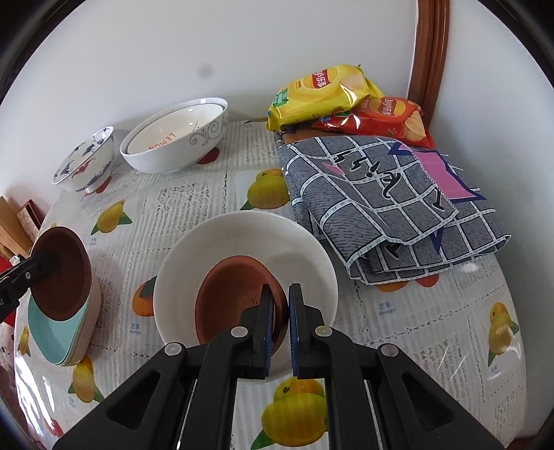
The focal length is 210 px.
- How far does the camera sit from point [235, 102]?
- About 377 mm.
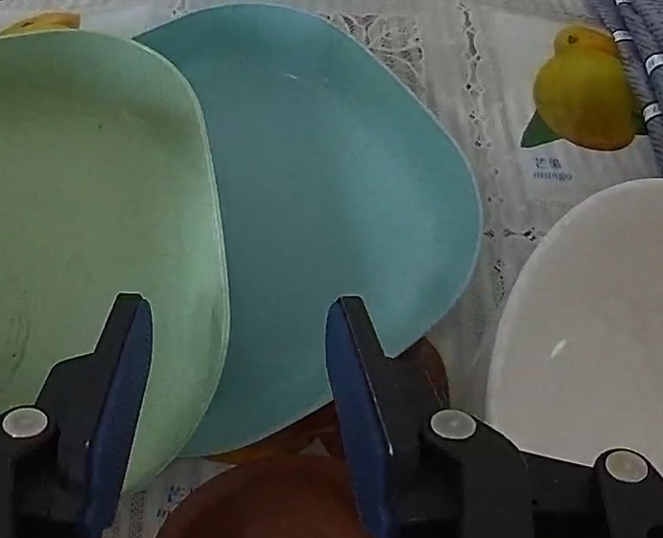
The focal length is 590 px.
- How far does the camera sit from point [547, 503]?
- About 76 mm.
